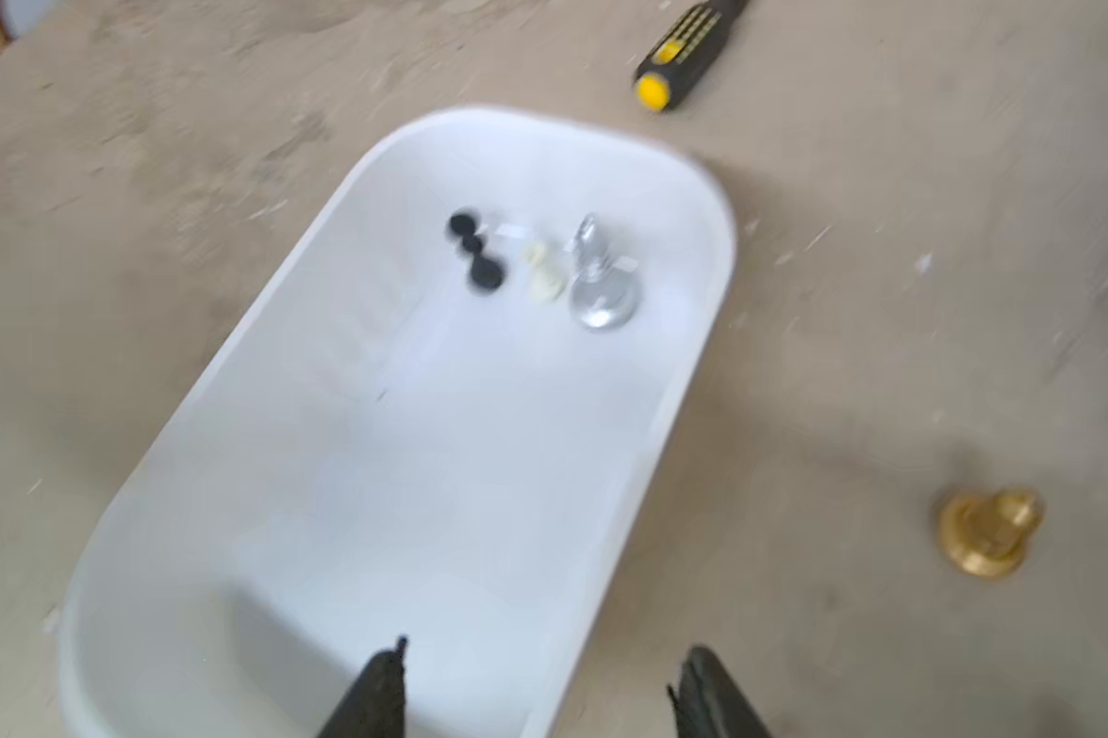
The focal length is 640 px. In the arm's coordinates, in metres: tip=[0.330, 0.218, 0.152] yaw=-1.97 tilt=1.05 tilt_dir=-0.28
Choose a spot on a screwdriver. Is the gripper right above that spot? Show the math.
Screwdriver: at (682, 58)
Going straight down, the gripper lands at: (627, 729)
Offset right in the picture ≈ 0.048 m
Offset up in the picture ≈ 0.269 m
Picture right, in the arm's axes = (cos(yaw), sin(yaw)) = (cos(-1.97), sin(-1.97)) = (-0.389, -0.921)
Picture up, in the arm's axes = (-sin(yaw), cos(yaw)) = (0.921, -0.389)
Move = offset right * picture right + offset up * picture up = 0.048 * (-0.389, -0.921) + 0.269 * (0.921, -0.389) = (0.229, -0.149) m
New position = tip + move = (0.330, 0.218) + (0.229, -0.149) = (0.559, 0.069) m
Distance to move = sqrt(0.229^2 + (-0.149)^2) = 0.273 m
Lined up (within 0.02 m)? 0.273 >= 0.02, so no
